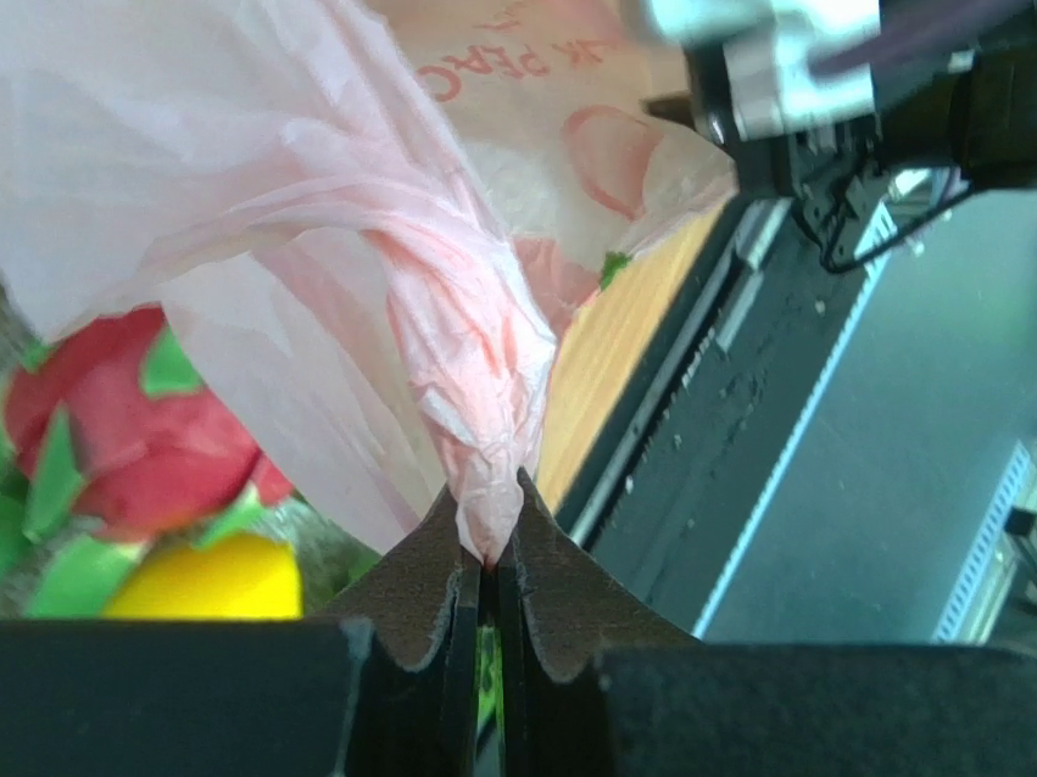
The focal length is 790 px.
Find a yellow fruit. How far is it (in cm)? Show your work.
Pixel: (232, 580)
Endpoints: (129, 577), (299, 577)
Span in pixels = 299 − 129 = 170 px
Actual span ≈ 5.7 cm
Depth = focal length × actual span / span in pixels = 790 × 5.7 / 170 = 26.5 cm
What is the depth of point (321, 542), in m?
0.343
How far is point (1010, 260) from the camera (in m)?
0.697
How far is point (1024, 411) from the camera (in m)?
0.768
